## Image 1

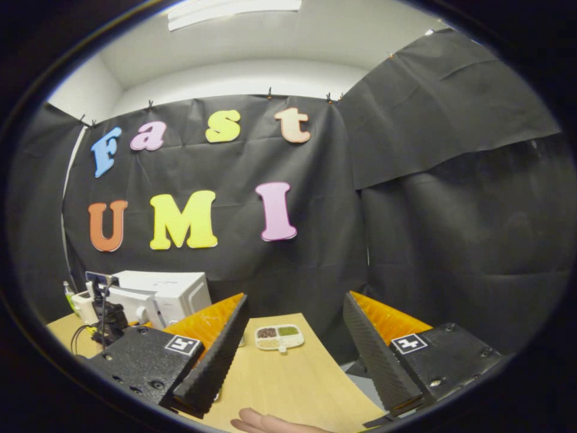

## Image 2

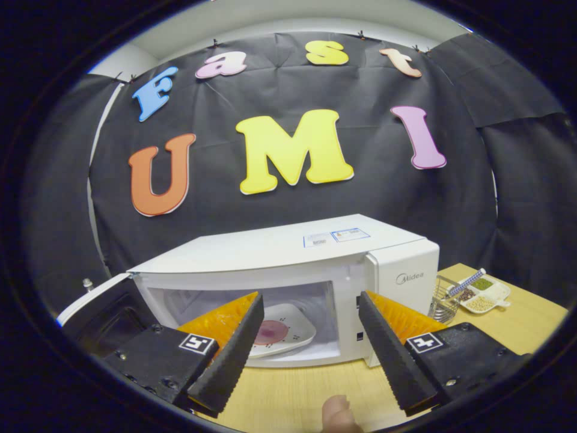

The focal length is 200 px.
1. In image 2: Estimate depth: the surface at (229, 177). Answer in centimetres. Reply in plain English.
The surface at (229, 177) sits about 57.3 centimeters away.
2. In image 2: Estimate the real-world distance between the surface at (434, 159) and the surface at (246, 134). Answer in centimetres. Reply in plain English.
Somewhere around 68.3 centimeters.
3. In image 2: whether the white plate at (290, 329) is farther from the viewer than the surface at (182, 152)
No.
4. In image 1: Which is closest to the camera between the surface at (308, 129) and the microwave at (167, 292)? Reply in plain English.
The microwave at (167, 292) is closest.
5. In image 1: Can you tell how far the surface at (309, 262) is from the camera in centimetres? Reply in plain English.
The camera is 91.5 centimeters from the surface at (309, 262).
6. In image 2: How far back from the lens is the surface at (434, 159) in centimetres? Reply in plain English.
The depth is 53.0 centimeters.
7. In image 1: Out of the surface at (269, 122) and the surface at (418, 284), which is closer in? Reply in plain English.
The surface at (418, 284), by the look of it.
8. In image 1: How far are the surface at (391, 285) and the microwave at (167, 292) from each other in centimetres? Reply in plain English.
87.6 centimeters or so.
